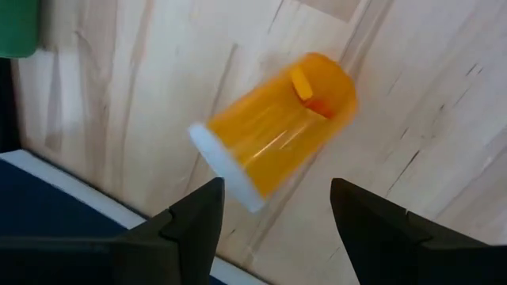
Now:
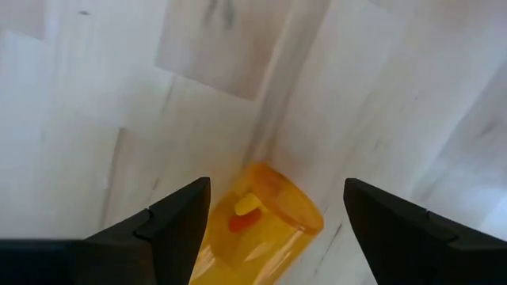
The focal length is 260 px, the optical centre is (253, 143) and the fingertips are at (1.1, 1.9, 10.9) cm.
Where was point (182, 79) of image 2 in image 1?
[296, 3]
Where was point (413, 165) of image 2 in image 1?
out of view
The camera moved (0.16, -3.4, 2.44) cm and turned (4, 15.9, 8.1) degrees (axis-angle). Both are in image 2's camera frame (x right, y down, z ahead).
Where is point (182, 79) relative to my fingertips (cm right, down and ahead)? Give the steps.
Same point in image 1: (296, 3)
Lens distortion: small
With the camera's turn undone = (296, 3) rotated by (-4, -15.9, -8.1) degrees = (205, 26)
Parallax in y = 26 - 79 = -53 px
Pixels from centre = 26 - 143 = -117 px
Depth = (focal length · move down - pixels from centre · move ahead) / parallax = (260 · (-3.4) - (-117) · 2.44) / (-53) = (-884 - (-285.48)) / (-53) = -598.52 / (-53) = 11.3 cm
Right of the camera = (x - centre x) · depth / focal length = (182 - 253) · 11.3 / 260 = -3.1 cm
Down from the camera = (y - centre y) · depth / focal length = (79 - 143) · 11.3 / 260 = -2.8 cm
Offset = (right, down, depth) - fingertips = (-3.1, -2.8, 11.3) - (1.1, 1.9, 10.9) = (-4.2, -4.7, 0.4) cm
Between the fingers? no
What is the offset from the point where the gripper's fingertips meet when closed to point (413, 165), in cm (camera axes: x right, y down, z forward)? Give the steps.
Same point in image 1: out of view, so can't triangulate
Depth ≈ 11.8 cm
Right of the camera = (x - centre x) · depth / focal length = (413 - 253) · 11.8 / 260 = 7.3 cm
Down from the camera = (y - centre y) · depth / focal length = (165 - 143) · 11.8 / 260 = 1.0 cm
Offset = (right, down, depth) - fingertips = (7.3, 1.0, 11.8) - (1.1, 1.9, 10.9) = (6.2, -0.9, 0.9) cm
Between the fingers? no
